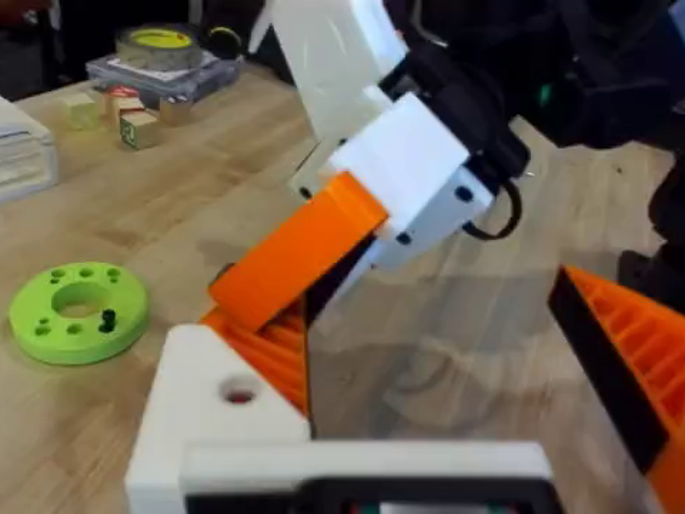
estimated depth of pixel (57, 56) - 249.7 cm
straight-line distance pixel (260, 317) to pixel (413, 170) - 6.9 cm
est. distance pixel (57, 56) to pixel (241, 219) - 257.3 cm
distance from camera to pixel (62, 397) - 31.0 cm
